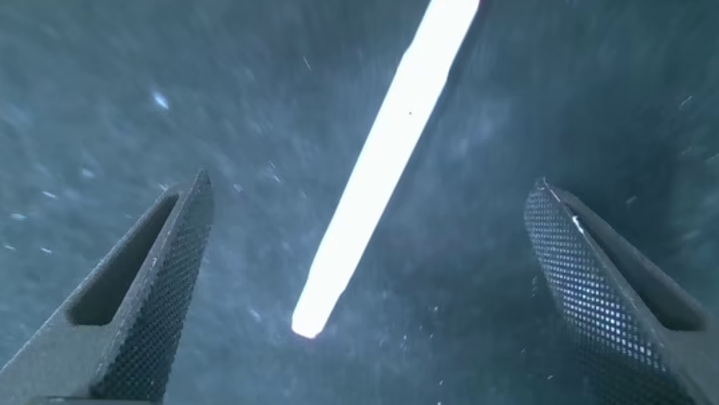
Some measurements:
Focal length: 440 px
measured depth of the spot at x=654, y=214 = 7 in
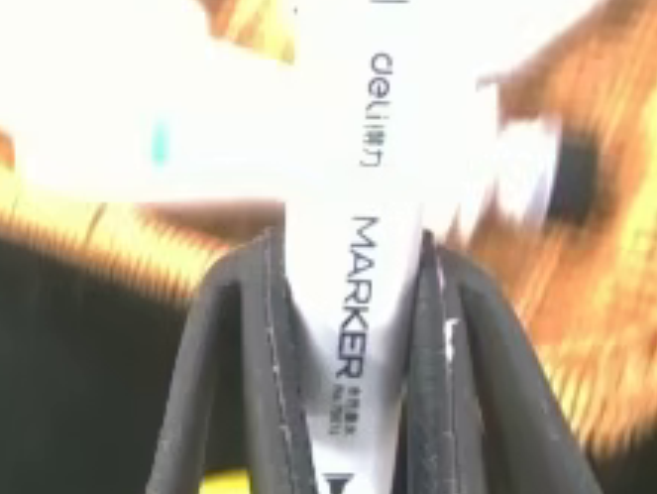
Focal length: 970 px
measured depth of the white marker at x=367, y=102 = 4 in
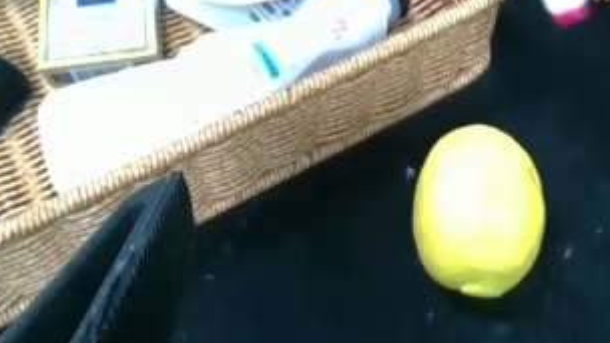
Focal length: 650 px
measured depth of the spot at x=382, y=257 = 13 in
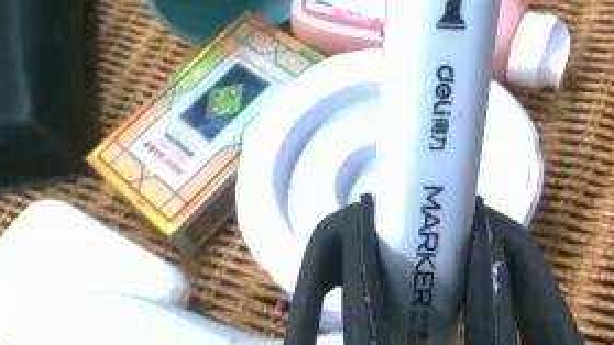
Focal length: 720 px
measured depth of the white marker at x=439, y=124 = 4 in
